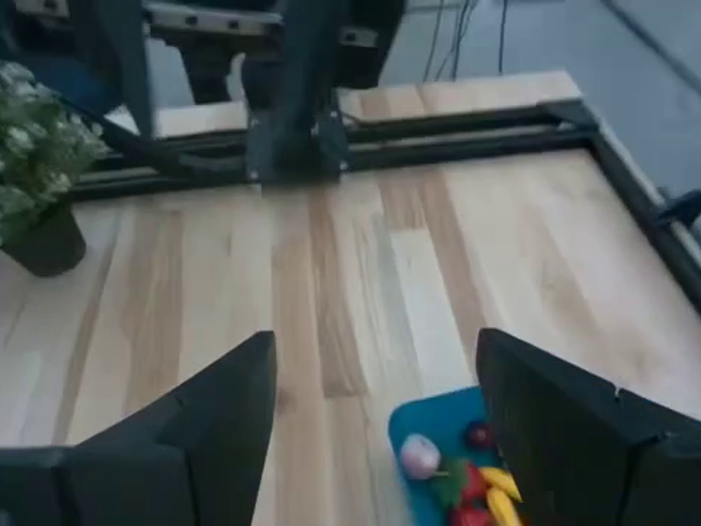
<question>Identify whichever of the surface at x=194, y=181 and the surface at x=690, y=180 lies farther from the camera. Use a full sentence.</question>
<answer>Of the surface at x=194, y=181 and the surface at x=690, y=180, the more remote from the camera is the surface at x=690, y=180.</answer>
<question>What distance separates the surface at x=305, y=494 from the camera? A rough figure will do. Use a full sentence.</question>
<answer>The surface at x=305, y=494 appears at a camera distance of 362 millimetres.</answer>
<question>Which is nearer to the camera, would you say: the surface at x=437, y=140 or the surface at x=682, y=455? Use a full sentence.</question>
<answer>Of the surface at x=437, y=140 and the surface at x=682, y=455, the camera is closer to the surface at x=682, y=455.</answer>
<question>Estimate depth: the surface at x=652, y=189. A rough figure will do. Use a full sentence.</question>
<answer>The z-distance from the camera to the surface at x=652, y=189 is 534 millimetres.</answer>
